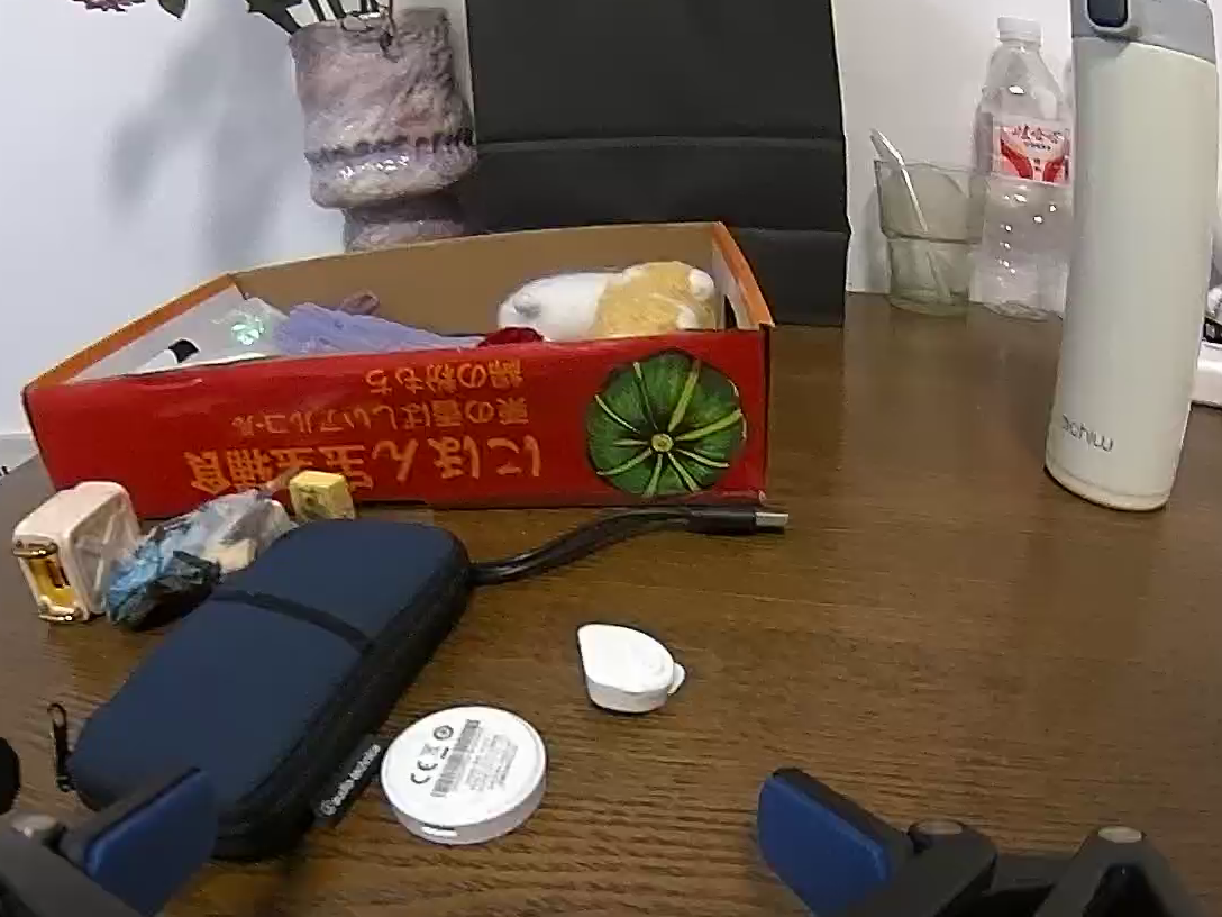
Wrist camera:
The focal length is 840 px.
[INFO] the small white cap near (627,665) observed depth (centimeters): 22
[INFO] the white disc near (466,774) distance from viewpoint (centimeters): 20
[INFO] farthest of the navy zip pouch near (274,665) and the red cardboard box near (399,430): red cardboard box
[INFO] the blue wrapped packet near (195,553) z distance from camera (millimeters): 270
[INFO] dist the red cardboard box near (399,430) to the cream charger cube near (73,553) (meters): 0.13
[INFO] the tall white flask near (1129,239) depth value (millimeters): 221
